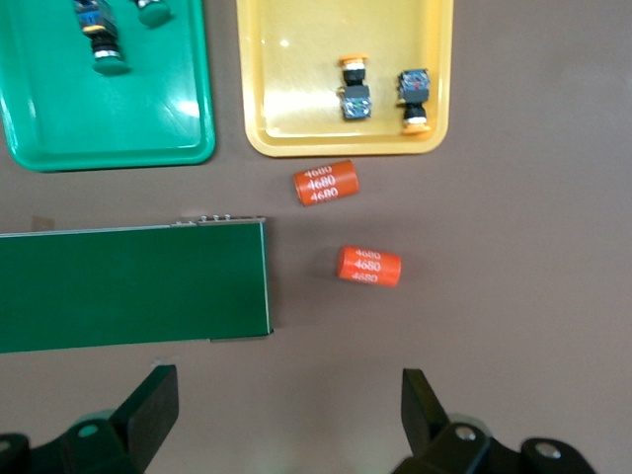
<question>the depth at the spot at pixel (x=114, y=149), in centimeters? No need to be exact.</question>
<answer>50</answer>
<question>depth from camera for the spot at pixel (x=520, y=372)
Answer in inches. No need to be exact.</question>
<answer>25</answer>
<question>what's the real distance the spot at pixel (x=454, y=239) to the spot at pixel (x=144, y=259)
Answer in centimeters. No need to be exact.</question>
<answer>43</answer>
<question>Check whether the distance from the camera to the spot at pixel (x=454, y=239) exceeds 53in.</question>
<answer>No.</answer>
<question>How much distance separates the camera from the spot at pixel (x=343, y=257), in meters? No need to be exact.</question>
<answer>0.53</answer>
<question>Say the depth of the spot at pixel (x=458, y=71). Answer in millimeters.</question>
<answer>516</answer>
